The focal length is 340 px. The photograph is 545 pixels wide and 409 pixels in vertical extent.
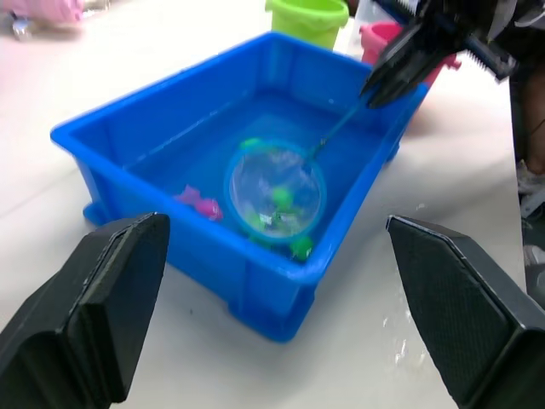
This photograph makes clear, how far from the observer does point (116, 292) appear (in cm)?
6.2

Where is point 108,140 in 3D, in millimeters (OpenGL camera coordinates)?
(-117, 47, -248)

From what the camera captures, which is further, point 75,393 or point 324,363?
point 324,363

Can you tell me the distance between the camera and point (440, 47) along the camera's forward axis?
0.749ft

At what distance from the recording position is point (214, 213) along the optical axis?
258 mm

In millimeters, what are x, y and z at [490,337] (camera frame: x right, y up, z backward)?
(41, -25, -60)

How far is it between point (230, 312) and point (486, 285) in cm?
19.0

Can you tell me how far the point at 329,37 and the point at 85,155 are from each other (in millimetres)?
368

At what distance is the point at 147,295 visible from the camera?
0.256 ft

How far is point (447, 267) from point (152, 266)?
0.068 metres

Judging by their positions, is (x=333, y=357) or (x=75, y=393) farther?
(x=333, y=357)

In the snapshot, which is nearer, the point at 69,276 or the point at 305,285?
the point at 69,276

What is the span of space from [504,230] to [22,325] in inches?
16.00

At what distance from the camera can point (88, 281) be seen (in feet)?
0.199

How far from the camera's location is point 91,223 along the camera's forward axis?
265 mm

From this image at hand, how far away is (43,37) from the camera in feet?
1.676

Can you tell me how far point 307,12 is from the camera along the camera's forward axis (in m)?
0.427

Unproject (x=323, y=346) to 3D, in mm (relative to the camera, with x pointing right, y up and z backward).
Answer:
(39, -97, -226)

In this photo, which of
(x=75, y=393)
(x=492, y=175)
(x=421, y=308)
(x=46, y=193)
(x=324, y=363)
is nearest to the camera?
(x=75, y=393)

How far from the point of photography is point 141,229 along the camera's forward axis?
7.7cm

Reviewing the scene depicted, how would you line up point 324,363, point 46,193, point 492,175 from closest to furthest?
1. point 324,363
2. point 46,193
3. point 492,175

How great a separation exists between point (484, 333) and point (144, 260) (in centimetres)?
7.1

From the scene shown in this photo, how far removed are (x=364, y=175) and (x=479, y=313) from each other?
0.172m
